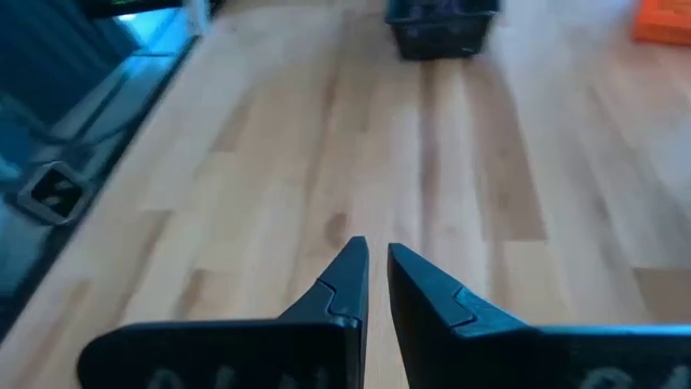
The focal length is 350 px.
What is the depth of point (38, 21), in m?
0.669
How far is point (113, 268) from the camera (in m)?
0.292
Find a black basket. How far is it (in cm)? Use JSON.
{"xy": [439, 27], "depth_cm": 34.6}
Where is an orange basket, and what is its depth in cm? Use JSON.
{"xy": [663, 19], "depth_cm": 31.9}
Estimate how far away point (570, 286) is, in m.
0.221
